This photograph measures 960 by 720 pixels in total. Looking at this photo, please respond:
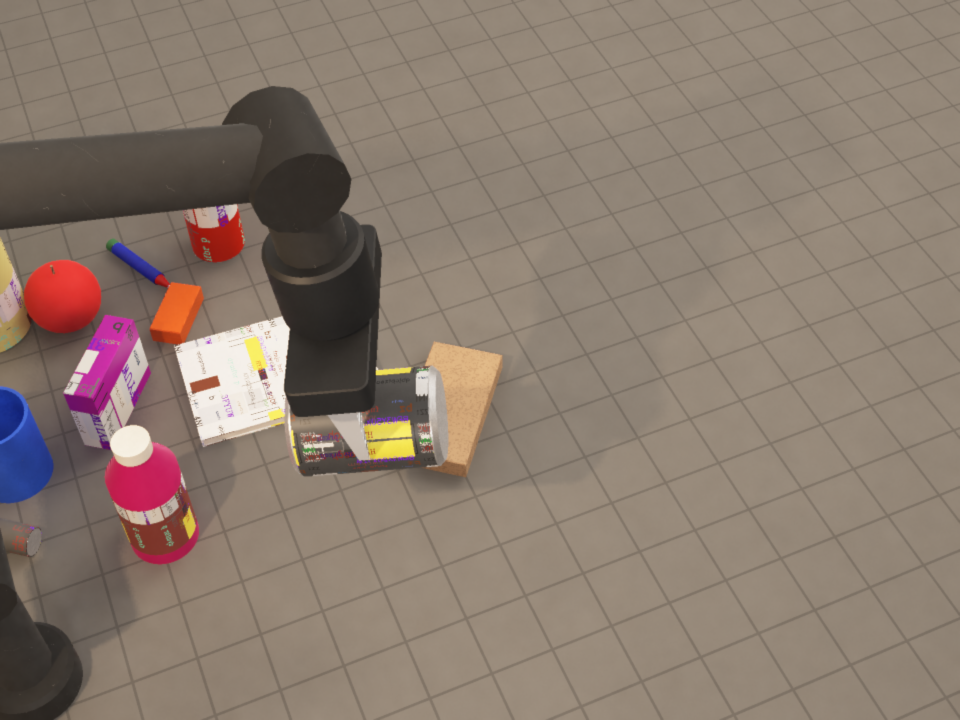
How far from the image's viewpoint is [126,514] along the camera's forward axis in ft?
3.481

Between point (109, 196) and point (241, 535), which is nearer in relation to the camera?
point (109, 196)

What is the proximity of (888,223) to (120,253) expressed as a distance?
0.781 meters

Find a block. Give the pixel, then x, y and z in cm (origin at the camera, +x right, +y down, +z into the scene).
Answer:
(176, 313), at (-29.0, -4.5, 126.8)

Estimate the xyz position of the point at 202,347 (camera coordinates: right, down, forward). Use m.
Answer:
(-0.262, -0.012, 1.252)

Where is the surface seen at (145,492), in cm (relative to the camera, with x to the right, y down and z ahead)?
(-26.3, 10.4, 104.0)

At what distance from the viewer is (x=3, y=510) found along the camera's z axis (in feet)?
3.780

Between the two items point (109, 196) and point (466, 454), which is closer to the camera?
point (109, 196)

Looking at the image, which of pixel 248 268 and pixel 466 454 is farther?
pixel 248 268

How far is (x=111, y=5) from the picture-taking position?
1.607 metres

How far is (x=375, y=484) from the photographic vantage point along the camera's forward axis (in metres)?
1.165

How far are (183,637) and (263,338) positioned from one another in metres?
0.309

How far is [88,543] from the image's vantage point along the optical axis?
3.708 feet

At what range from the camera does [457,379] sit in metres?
1.212

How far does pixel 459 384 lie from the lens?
1.208 m

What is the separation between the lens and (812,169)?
55.54 inches

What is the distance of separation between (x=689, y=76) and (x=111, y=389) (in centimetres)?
74.7

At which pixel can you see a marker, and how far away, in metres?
(137,263), 1.319 metres

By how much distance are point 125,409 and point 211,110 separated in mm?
429
